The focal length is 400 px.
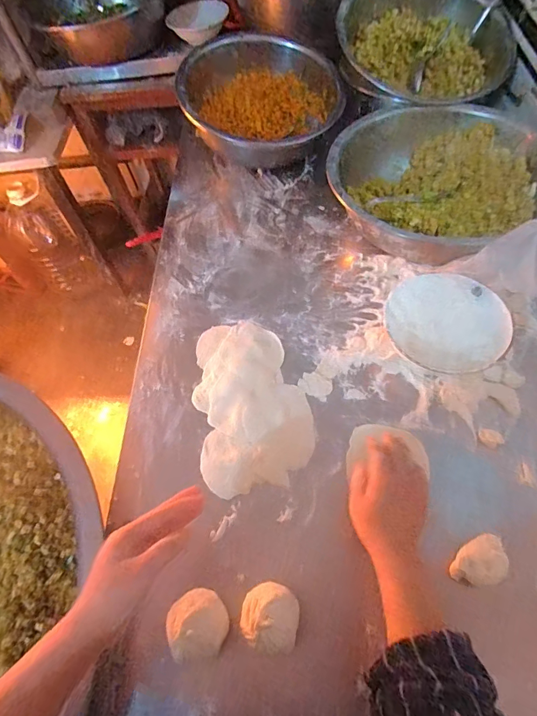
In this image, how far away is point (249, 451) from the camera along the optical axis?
55.9 cm

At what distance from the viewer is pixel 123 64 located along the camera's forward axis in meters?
1.188

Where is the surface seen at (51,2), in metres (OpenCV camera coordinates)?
(-0.660, -1.080, 1.218)

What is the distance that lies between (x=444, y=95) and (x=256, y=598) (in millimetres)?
1038

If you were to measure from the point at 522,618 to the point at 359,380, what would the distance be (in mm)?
336

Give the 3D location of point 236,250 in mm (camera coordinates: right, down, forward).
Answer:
(-61, -208, 775)

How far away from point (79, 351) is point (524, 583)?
165.2cm

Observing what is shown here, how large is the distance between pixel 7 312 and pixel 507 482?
5.814 ft

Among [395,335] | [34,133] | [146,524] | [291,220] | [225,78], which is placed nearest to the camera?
[146,524]

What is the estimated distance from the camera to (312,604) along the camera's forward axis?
471 millimetres

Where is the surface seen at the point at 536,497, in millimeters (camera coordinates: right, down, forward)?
(335, 174, 500)

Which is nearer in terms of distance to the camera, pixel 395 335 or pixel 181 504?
pixel 181 504

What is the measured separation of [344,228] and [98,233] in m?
1.299

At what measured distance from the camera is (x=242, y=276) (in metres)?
0.738

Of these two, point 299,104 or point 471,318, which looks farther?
point 299,104

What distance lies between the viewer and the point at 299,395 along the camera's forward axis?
60.1 cm

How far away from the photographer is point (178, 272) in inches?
29.92

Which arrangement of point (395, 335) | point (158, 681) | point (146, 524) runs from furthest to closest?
1. point (395, 335)
2. point (158, 681)
3. point (146, 524)

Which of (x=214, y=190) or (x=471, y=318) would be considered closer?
(x=471, y=318)

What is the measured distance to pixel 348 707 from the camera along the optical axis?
1.371 feet

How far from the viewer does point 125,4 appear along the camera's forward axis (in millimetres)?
1280

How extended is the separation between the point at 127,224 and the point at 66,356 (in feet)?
2.042

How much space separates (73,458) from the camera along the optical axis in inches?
20.80
